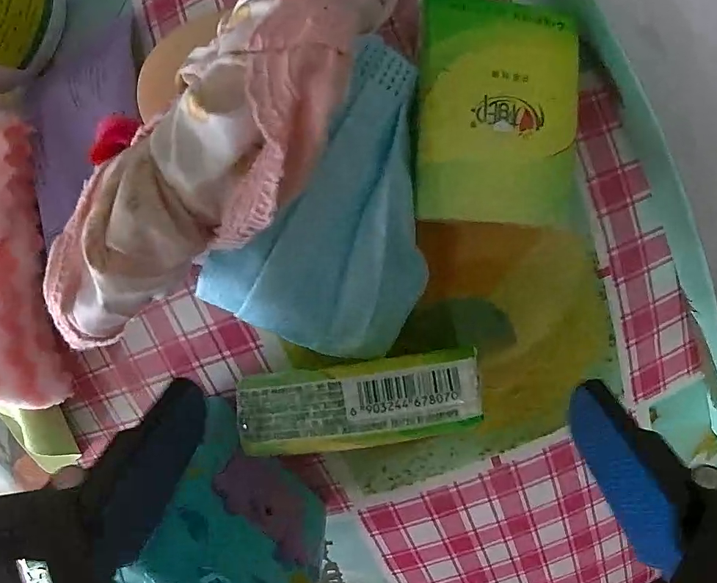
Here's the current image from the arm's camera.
- distance from camera to the spot at pixel (418, 65): 11 cm
- the spot at pixel (157, 203) distance from lens: 7 cm
- greater camera distance (the spot at pixel (251, 562), the spot at pixel (692, 478)): The spot at pixel (251, 562)
- the spot at pixel (423, 171) z distance from camera: 11 cm
- the spot at pixel (256, 172) z distance from camera: 7 cm
- depth at the spot at pixel (383, 24): 13 cm
